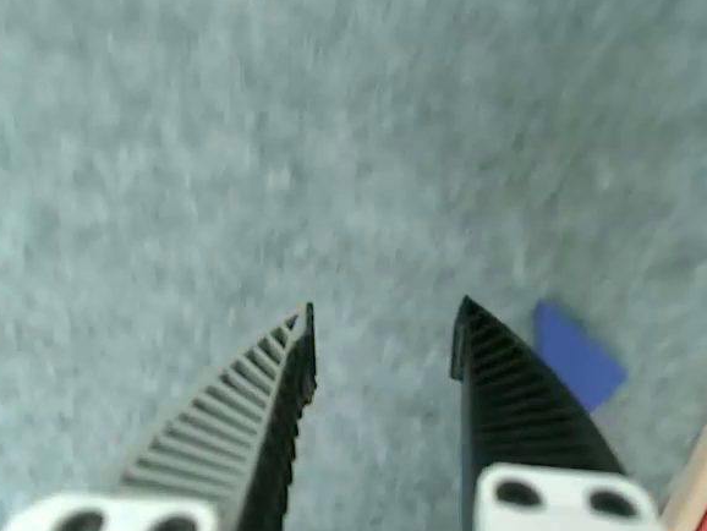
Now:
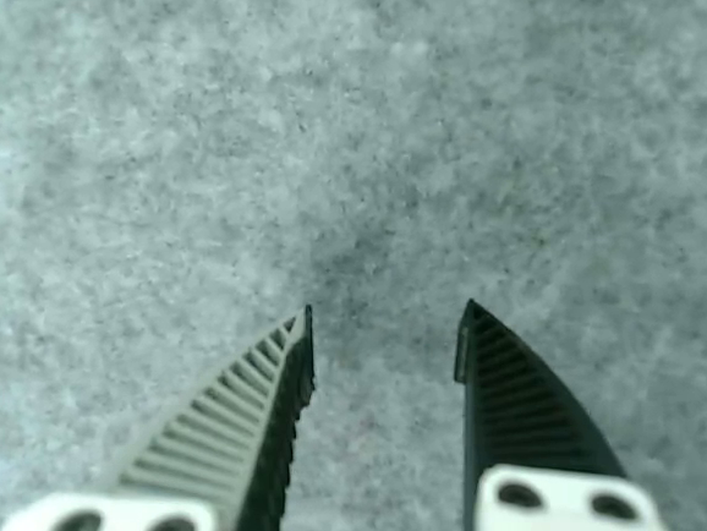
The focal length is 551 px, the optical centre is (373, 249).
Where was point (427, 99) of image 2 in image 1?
[294, 199]
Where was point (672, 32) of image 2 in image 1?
[449, 171]
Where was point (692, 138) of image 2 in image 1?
[458, 235]
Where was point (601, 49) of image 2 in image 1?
[404, 177]
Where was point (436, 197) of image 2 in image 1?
[296, 259]
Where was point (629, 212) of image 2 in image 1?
[416, 276]
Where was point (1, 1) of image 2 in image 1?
[13, 112]
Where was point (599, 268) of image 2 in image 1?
[396, 309]
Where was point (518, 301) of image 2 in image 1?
[344, 326]
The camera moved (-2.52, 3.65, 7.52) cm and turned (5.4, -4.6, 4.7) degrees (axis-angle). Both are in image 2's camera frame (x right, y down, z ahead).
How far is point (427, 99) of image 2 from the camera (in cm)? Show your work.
Same point in image 1: (294, 199)
Lens distortion: small
Corrected for the turn = (294, 199) rotated by (-5.4, 4.6, -4.7) degrees = (337, 256)
Parallax in y = 256 - 99 = 157 px
Pixels from centre = 256 - 249 = 7 px
Depth = (focal length * move down - pixels from centre * move ahead) / parallax = (551 * 3.65 - 7 * 7.52) / 157 = (2011.15 - 52.64) / 157 = 1958.51 / 157 = 12.5 cm
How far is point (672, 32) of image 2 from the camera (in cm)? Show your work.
Same point in image 1: (449, 171)
Lens distortion: small
Corrected for the turn = (449, 171) rotated by (-5.4, 4.6, -4.7) degrees = (489, 215)
Parallax in x = 489 - 672 = -183 px
Pixels from centre = 489 - 373 = 116 px
Depth = (focal length * move right - pixels from centre * move ahead) / parallax = (551 * (-2.52) - 116 * 7.52) / (-183) = (-1388.52 - 872.32) / (-183) = -2260.84 / (-183) = 12.4 cm
